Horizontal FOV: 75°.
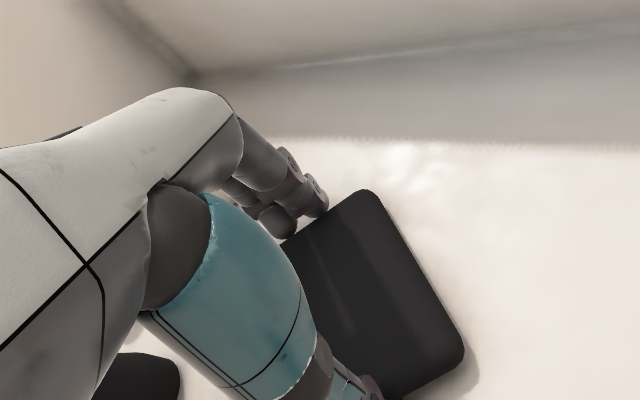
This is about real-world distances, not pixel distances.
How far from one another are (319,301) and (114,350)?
5.66 inches

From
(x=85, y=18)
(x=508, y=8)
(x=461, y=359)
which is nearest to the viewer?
(x=461, y=359)

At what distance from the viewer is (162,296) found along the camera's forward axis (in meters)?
0.093

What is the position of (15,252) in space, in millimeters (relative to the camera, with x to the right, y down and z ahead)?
(-48, 8, 66)

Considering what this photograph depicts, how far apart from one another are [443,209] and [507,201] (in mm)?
32

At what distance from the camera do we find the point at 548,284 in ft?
0.600

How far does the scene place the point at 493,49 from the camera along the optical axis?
0.856 ft

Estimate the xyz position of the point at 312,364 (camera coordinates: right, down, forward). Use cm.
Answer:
(-0.2, 4.7, 11.9)

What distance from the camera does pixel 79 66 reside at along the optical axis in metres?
0.377

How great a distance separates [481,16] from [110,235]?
24.8cm

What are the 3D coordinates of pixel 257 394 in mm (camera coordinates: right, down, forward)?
(-16, 51, 110)

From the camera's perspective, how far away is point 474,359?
0.185m

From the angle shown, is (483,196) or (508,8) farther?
(508,8)

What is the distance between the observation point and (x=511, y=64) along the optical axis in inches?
9.78

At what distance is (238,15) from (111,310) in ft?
1.029

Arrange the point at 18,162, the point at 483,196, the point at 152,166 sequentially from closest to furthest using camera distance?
the point at 18,162, the point at 152,166, the point at 483,196

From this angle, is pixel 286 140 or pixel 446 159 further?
pixel 286 140

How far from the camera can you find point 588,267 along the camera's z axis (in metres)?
0.178

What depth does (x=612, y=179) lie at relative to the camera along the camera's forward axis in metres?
0.189

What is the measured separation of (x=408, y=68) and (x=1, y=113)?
0.323 metres

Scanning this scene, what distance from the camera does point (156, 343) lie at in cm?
29.7

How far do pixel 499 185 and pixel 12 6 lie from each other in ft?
1.273

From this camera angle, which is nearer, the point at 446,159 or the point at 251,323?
the point at 251,323
